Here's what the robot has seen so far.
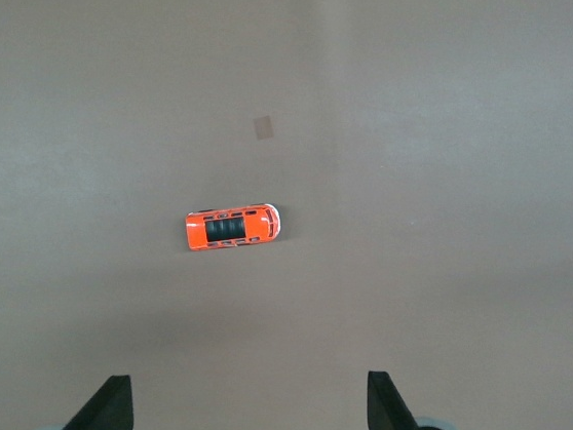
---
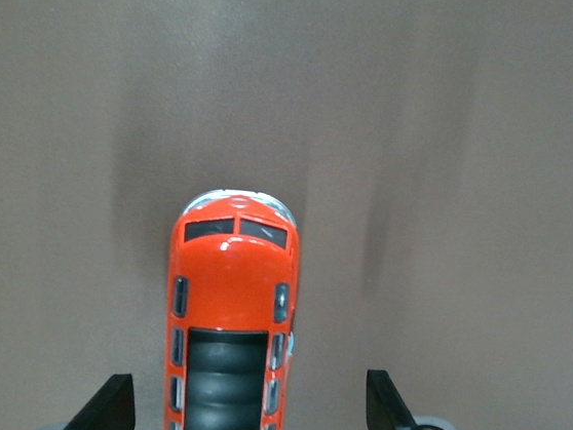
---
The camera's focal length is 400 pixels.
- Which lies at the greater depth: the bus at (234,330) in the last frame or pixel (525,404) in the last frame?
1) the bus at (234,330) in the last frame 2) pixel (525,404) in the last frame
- 2
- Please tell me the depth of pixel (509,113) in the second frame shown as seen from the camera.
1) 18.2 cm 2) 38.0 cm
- 1
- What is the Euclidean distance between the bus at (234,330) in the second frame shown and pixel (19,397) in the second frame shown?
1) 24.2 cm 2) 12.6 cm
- 2
